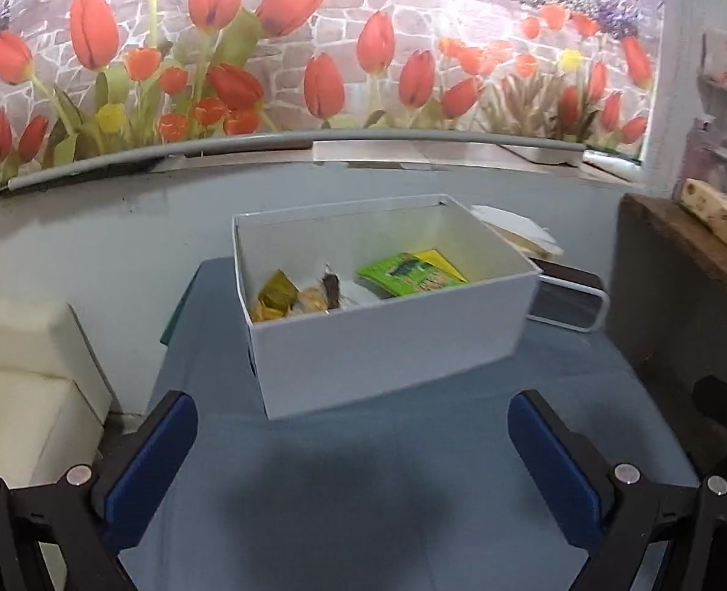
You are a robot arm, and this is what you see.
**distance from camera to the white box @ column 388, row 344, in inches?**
12.8

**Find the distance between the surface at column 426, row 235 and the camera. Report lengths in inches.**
20.7

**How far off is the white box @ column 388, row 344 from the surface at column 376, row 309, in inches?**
1.8

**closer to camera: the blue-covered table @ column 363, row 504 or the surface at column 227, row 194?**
blue-covered table @ column 363, row 504

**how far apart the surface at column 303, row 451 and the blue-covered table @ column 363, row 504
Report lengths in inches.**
2.8

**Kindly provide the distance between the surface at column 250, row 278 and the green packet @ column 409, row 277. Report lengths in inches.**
8.0

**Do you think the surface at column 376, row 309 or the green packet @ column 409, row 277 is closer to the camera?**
surface at column 376, row 309

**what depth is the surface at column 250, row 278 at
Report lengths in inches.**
18.5

